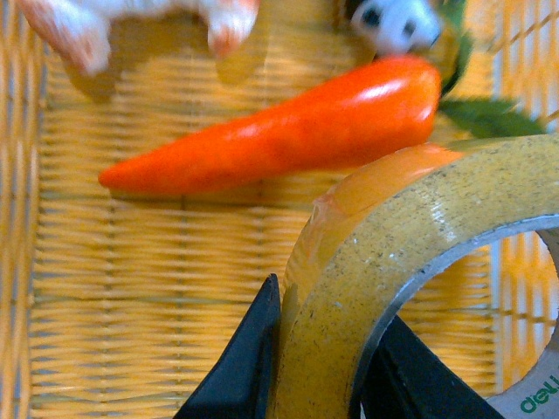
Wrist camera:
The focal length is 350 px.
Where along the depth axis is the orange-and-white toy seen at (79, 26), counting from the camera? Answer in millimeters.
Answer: 145 millimeters
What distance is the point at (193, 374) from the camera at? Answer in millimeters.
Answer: 169 millimeters
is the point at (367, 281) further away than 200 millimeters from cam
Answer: No
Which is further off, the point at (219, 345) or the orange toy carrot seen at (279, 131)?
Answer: The point at (219, 345)
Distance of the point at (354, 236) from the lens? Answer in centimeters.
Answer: 6.5 centimeters
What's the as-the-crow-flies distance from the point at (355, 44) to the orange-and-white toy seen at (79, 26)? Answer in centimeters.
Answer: 13.0 centimeters
